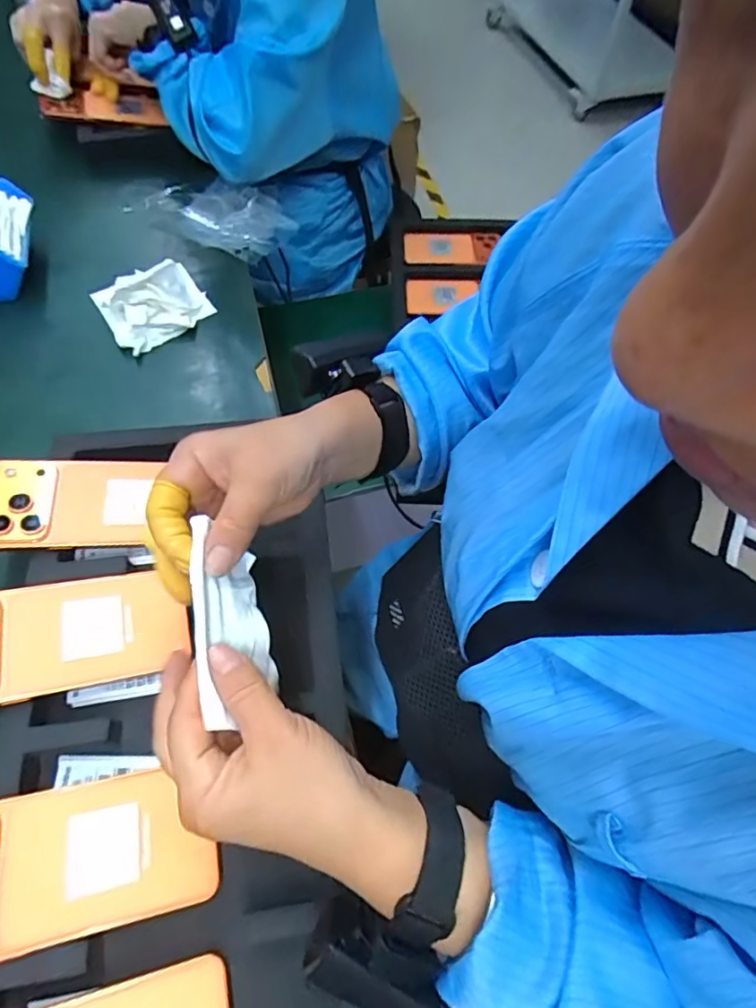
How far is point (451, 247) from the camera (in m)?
0.878
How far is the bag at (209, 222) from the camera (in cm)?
66.0
